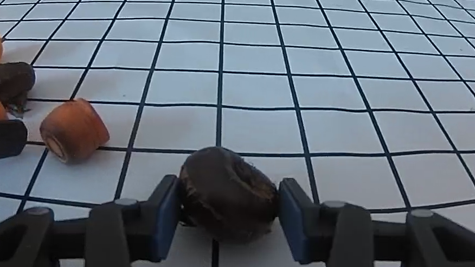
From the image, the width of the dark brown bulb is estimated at 3.6 centimetres.
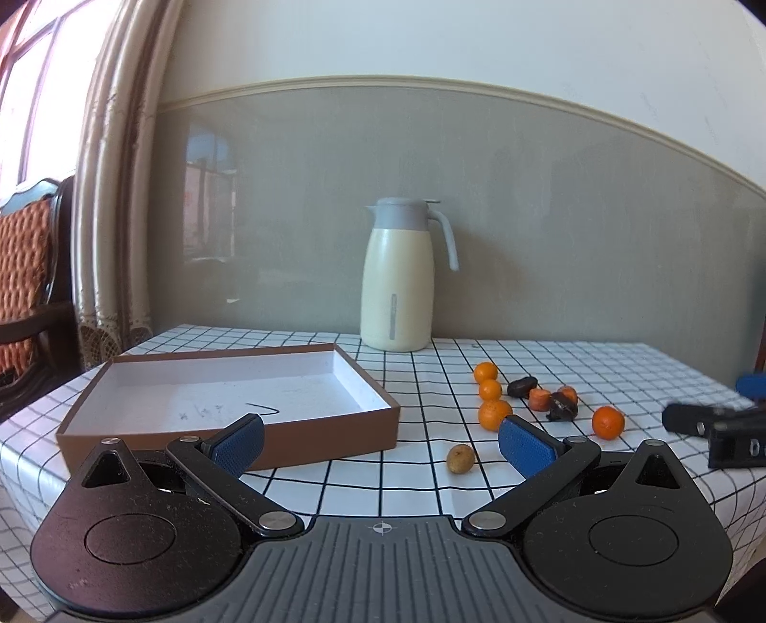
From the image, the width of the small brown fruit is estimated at 2.7 centimetres.
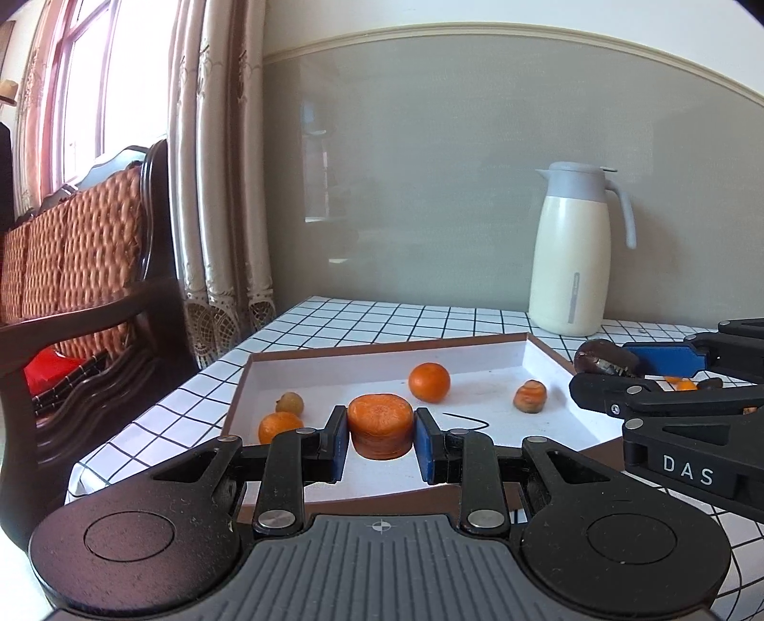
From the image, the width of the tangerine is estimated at 4.4 centimetres.
